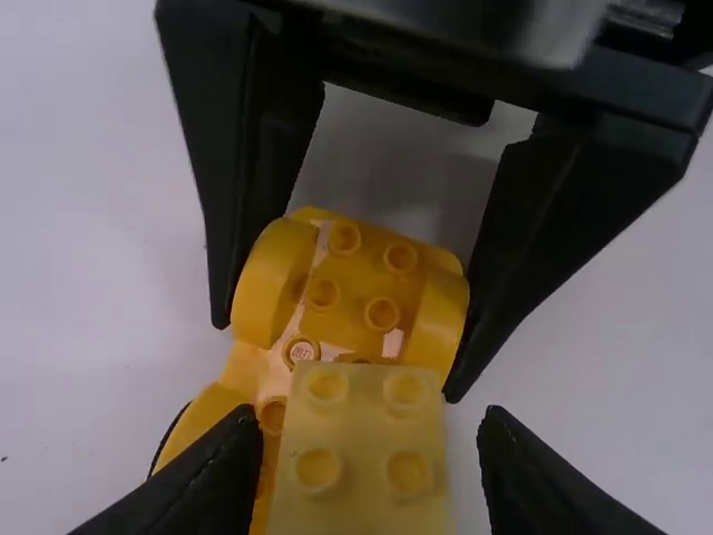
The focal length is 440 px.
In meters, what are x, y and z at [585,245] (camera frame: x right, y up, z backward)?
(0.044, 0.005, -0.088)

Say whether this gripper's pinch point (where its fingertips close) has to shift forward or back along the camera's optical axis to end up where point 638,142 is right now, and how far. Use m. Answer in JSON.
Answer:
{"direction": "back", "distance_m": 0.020}

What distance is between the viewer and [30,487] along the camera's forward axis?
12.3 cm

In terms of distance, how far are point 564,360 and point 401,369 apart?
0.209 feet

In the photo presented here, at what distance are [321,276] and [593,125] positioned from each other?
0.227 feet

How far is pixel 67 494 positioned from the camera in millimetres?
122

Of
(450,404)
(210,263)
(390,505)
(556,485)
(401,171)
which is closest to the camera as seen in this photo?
(556,485)

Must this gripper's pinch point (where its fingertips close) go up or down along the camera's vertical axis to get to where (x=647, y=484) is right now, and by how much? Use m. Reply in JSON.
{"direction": "down", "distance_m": 0.026}

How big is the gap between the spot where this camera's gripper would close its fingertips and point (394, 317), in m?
0.03

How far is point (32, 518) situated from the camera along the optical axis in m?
0.12

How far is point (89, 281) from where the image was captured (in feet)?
0.46

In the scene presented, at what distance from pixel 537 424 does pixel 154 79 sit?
179mm

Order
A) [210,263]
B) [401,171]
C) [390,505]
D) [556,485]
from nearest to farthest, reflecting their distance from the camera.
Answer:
[556,485], [390,505], [210,263], [401,171]

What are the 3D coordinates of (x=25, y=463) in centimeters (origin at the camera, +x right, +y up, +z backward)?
(-9.8, -5.5, -12.4)

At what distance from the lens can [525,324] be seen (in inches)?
5.35

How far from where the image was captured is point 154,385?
131 millimetres

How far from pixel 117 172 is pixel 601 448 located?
180mm

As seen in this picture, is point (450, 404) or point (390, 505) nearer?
point (390, 505)

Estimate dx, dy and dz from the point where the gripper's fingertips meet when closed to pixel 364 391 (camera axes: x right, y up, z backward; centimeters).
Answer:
(-0.1, 0.9, 0.1)

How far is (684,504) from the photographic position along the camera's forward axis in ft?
0.40

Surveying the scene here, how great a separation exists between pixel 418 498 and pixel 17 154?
6.90 inches

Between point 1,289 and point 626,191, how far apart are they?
17.8 centimetres

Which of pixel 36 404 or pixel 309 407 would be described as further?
pixel 36 404

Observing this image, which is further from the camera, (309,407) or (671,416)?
(671,416)

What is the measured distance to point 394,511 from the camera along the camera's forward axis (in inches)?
3.23

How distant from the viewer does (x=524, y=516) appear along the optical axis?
0.237 feet

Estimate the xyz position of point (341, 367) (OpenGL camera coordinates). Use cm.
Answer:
(-0.5, -2.1, -9.6)
